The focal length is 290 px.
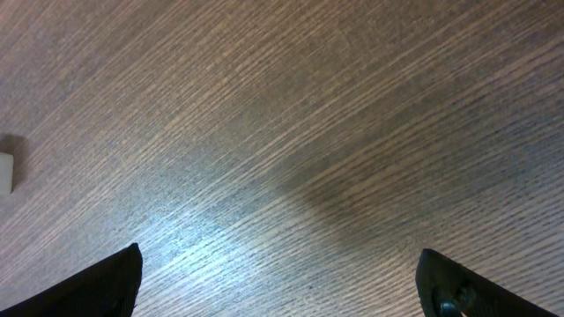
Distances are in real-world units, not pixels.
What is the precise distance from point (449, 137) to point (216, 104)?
118 mm

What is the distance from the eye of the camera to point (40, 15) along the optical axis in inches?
8.04

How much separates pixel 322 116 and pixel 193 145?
0.076 metres

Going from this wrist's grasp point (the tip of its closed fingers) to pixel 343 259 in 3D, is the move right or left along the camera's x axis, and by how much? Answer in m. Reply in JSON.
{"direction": "right", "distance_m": 0.031}

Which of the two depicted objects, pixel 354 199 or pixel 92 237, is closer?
pixel 354 199

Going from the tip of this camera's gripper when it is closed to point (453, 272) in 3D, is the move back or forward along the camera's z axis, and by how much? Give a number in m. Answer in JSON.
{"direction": "back", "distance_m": 0.019}

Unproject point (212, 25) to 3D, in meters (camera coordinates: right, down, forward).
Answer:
(-0.038, -0.075, 0.162)

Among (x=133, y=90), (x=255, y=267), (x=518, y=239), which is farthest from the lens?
(x=133, y=90)

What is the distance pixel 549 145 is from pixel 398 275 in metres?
0.082

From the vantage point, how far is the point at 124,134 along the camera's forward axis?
0.181m

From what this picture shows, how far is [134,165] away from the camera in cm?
17.8

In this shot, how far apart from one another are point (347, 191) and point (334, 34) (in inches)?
3.05

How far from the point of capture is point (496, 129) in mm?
120

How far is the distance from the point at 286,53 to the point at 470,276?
12.2 cm

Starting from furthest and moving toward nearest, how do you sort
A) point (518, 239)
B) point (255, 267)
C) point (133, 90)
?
point (133, 90), point (255, 267), point (518, 239)

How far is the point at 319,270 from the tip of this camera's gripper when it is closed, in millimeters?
57

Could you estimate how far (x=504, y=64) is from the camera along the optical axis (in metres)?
0.120

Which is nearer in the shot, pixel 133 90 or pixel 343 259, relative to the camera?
pixel 343 259

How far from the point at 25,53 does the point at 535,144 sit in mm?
316

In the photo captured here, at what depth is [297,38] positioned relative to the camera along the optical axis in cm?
14.7

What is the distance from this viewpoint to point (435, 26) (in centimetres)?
12.7

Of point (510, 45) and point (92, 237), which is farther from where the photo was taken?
point (92, 237)

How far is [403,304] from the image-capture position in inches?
5.16

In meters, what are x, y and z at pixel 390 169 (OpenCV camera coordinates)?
(0.052, 0.006, 0.133)

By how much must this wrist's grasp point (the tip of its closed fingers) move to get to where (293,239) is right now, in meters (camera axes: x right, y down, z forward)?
(0.007, 0.008, 0.052)

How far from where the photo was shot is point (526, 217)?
0.117 m

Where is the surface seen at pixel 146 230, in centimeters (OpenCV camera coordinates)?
(-8.2, 4.5, 17.5)
